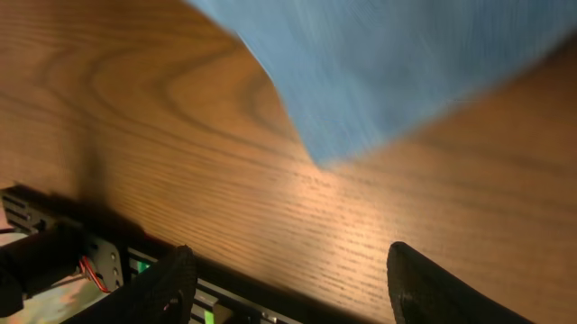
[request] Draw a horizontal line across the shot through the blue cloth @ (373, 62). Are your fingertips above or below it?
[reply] below
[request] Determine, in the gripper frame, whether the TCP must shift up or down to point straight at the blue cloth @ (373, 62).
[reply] up
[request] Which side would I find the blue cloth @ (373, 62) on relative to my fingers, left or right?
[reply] right
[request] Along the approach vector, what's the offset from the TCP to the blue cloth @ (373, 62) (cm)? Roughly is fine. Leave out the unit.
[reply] 11
